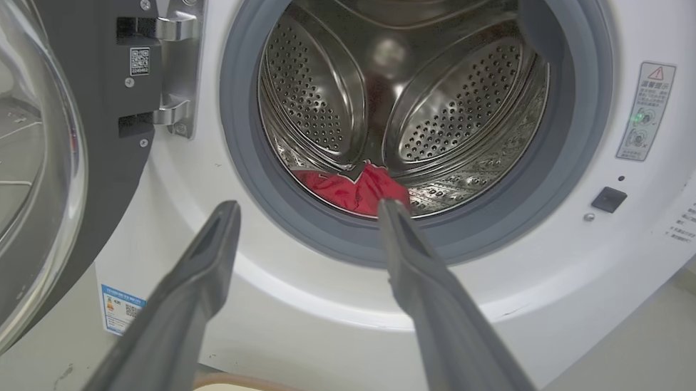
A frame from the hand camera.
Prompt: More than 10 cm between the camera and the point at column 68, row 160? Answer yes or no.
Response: Yes

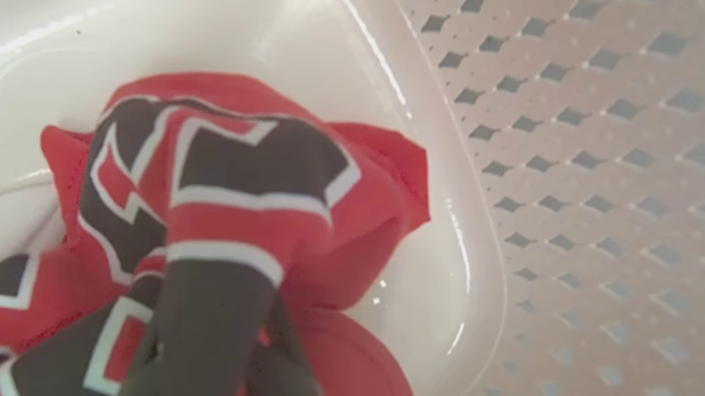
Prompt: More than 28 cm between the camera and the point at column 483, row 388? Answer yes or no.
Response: No

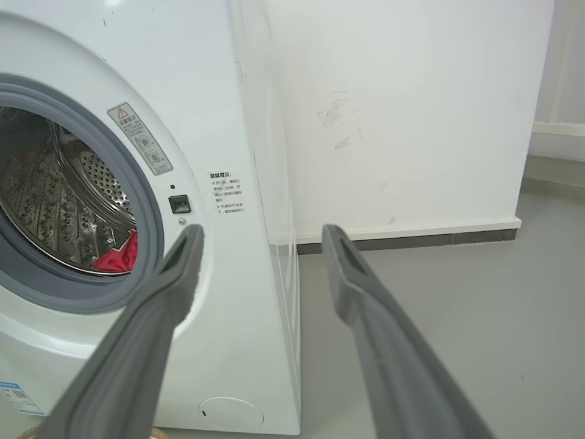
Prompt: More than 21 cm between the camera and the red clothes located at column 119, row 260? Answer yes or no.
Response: Yes

